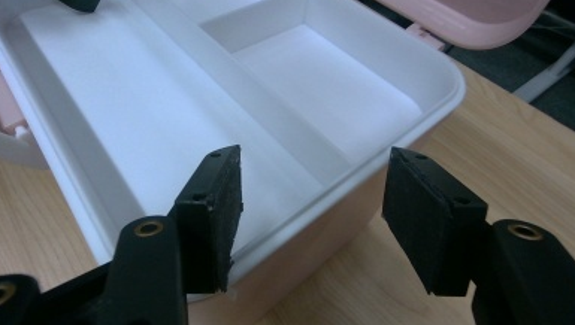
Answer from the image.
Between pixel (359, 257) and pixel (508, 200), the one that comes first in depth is pixel (359, 257).
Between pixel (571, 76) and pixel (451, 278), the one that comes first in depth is pixel (451, 278).
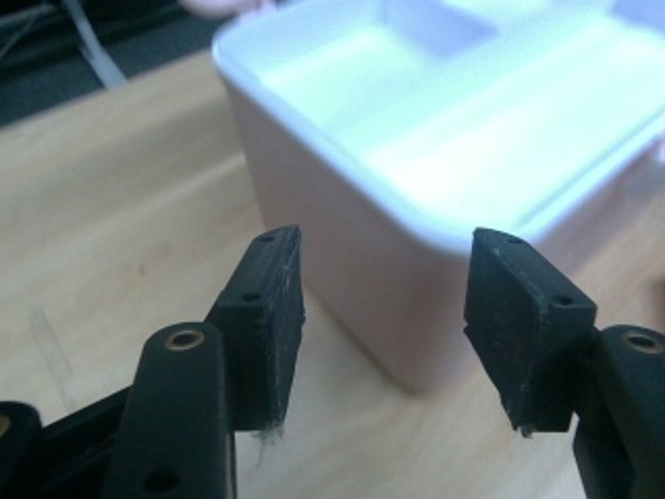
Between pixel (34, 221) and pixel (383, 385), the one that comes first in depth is pixel (383, 385).
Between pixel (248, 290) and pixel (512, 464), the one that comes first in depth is pixel (248, 290).
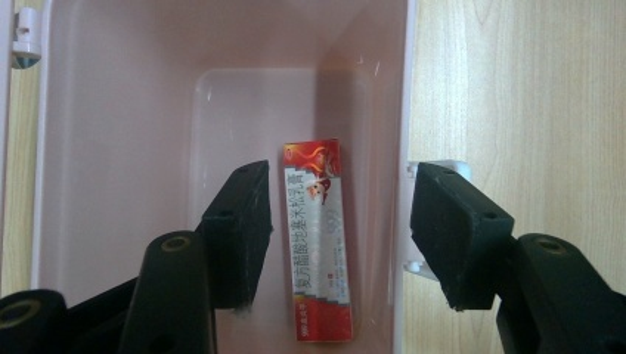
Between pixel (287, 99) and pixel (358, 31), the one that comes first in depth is pixel (358, 31).
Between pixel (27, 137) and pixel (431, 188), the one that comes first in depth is pixel (431, 188).
